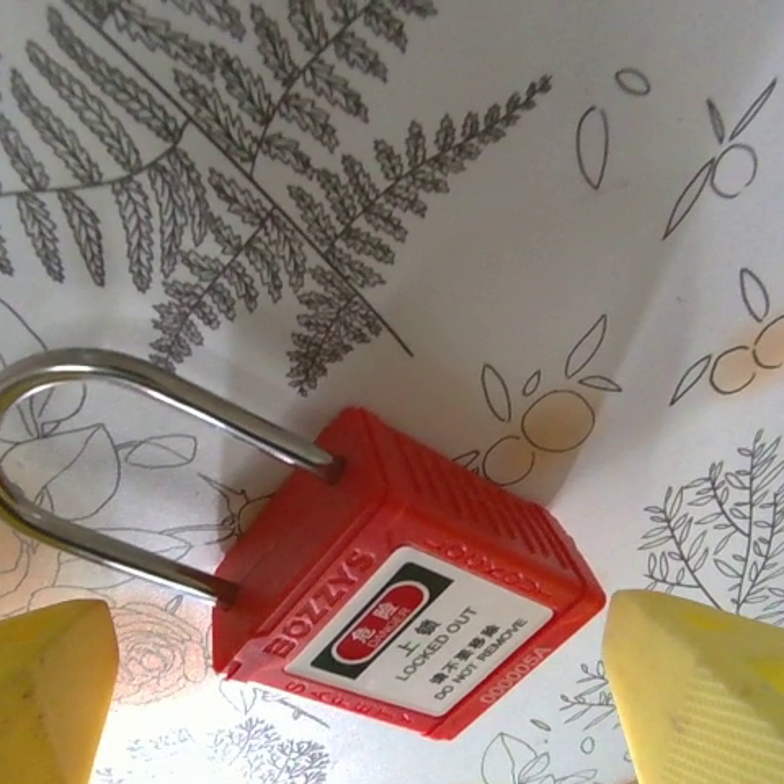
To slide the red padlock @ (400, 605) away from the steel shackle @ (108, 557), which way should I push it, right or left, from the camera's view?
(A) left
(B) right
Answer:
(B) right
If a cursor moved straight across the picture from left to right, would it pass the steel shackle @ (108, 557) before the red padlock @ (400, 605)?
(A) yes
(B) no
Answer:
(A) yes
